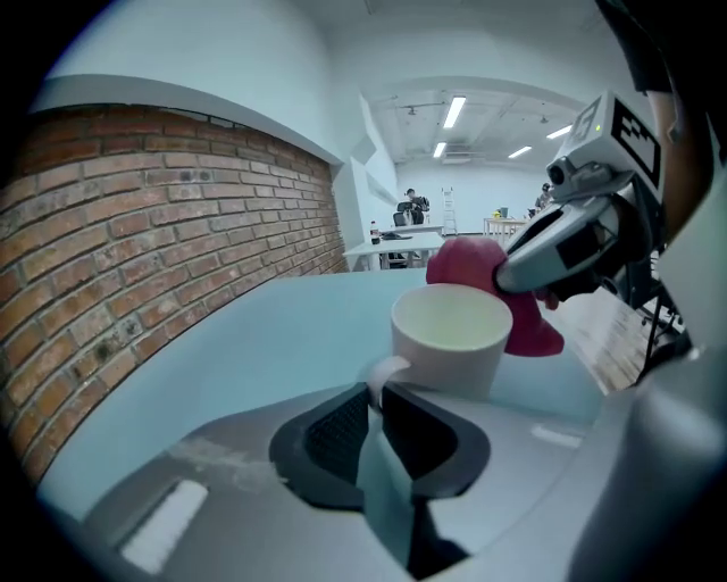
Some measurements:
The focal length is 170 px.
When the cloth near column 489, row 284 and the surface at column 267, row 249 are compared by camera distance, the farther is the surface at column 267, row 249.
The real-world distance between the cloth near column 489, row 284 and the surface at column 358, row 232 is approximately 1320 mm.
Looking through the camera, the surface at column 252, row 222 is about 567 mm away.
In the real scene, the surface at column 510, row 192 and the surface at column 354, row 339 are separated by 6050 mm, point to point.
